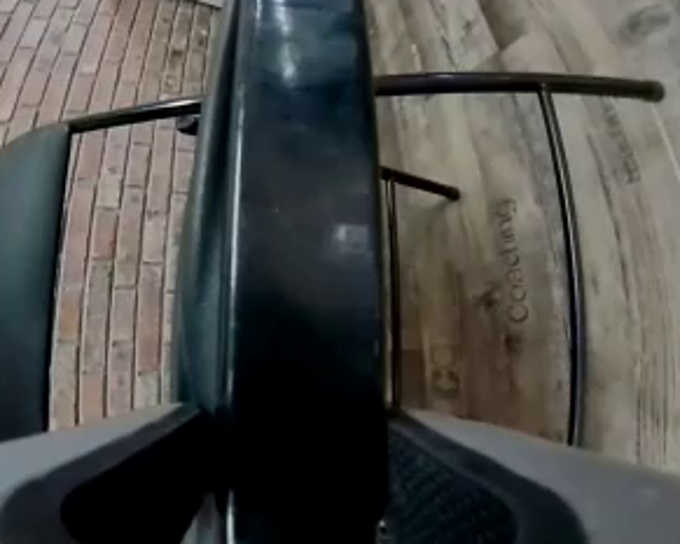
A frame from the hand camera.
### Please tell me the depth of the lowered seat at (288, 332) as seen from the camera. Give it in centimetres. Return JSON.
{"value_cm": 10.2}

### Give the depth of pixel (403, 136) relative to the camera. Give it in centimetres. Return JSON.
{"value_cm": 79.1}

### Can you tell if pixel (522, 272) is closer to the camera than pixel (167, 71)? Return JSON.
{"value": true}

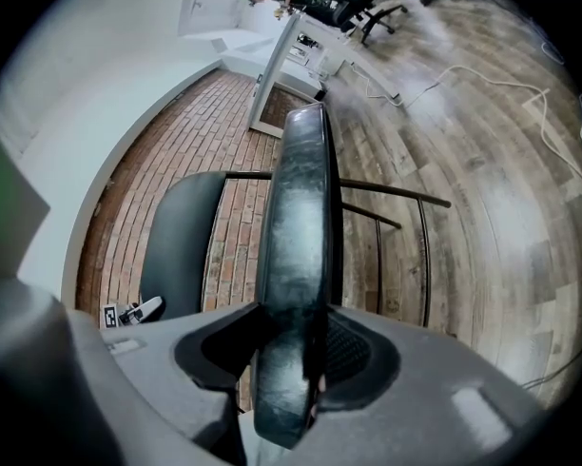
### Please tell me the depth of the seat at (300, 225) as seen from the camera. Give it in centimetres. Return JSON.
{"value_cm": 10.3}

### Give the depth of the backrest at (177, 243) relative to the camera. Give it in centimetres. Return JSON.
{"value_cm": 28.1}

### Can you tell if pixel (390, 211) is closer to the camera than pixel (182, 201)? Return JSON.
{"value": false}

